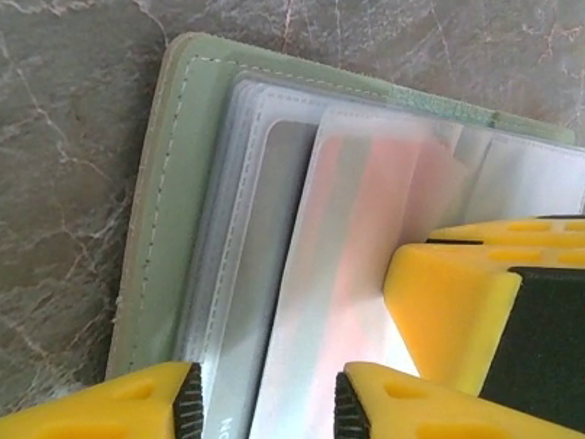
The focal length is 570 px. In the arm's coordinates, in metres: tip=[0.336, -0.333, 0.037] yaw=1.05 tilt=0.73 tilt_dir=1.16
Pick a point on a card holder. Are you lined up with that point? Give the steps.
Card holder: at (160, 205)
Going straight down, the gripper lands at: (215, 345)
Error right in the image ≈ -0.006 m
Error up in the image ≈ 0.029 m
Image right, in the arm's axes = (cos(yaw), sin(yaw)) = (cos(1.05), sin(1.05)) = (0.498, 0.867)
Image up, in the arm's axes = (-sin(yaw), cos(yaw)) = (-0.867, 0.498)
Move = error right × image right + error up × image up = -0.006 × (0.498, 0.867) + 0.029 × (-0.867, 0.498) = (-0.028, 0.009) m
Target = tip + move = (0.336, -0.333) + (-0.028, 0.009) = (0.308, -0.324) m
Length of the move = √((-0.028)² + 0.009²) = 0.029 m
Lined up (within 0.02 m)? 0.029 ≥ 0.02, so no
